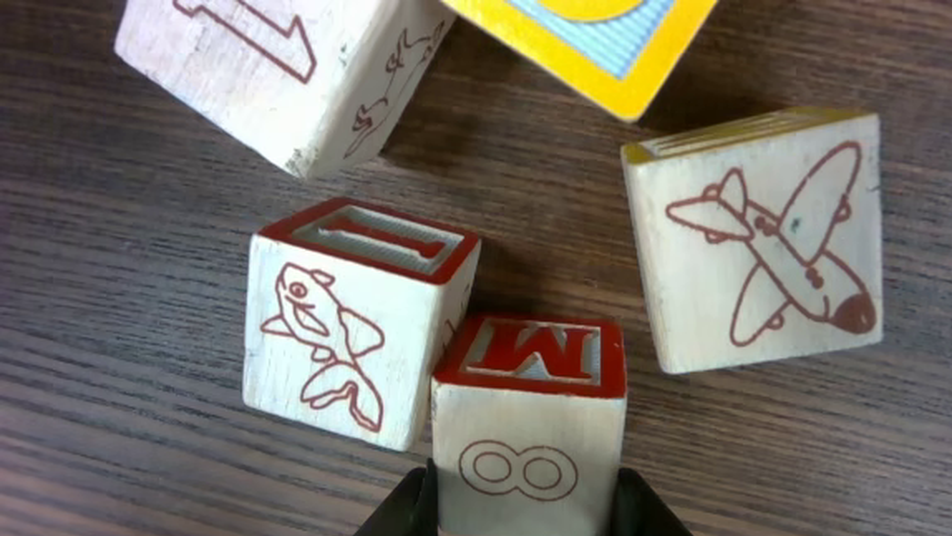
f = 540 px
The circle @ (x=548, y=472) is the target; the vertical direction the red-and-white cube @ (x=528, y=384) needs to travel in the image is down.
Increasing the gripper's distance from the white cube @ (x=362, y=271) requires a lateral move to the right.
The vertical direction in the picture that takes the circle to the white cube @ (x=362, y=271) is up.
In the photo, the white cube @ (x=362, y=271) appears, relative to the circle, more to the left.
